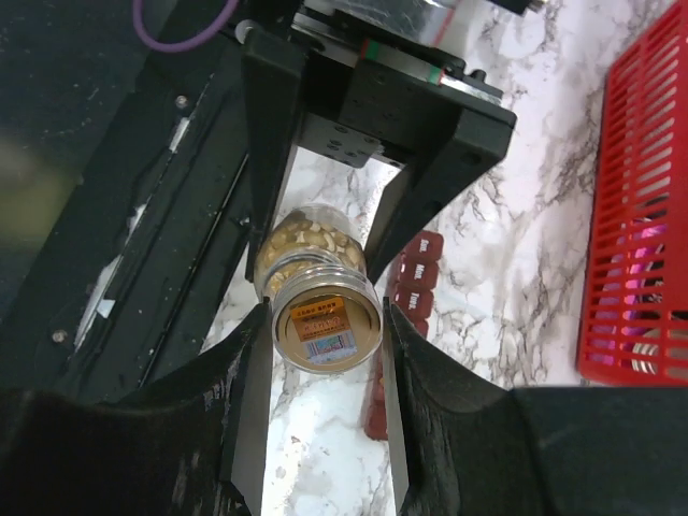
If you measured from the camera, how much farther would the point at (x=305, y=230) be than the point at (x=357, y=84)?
2.6 cm
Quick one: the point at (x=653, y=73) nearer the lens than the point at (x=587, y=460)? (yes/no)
No
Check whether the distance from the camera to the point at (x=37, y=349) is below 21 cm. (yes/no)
No
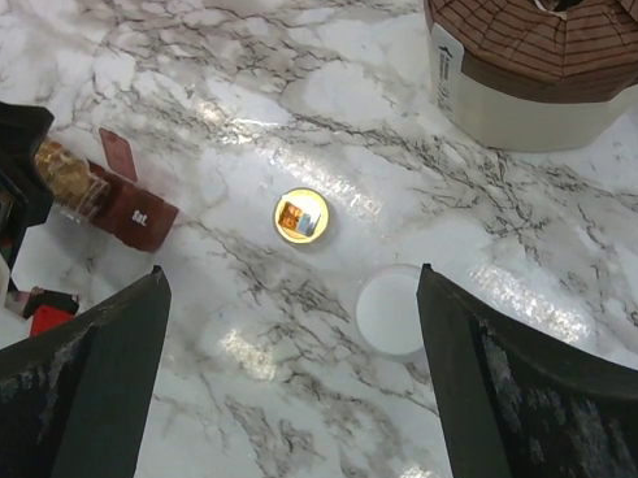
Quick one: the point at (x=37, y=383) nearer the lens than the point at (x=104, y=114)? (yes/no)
Yes
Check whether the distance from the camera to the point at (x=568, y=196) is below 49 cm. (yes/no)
Yes
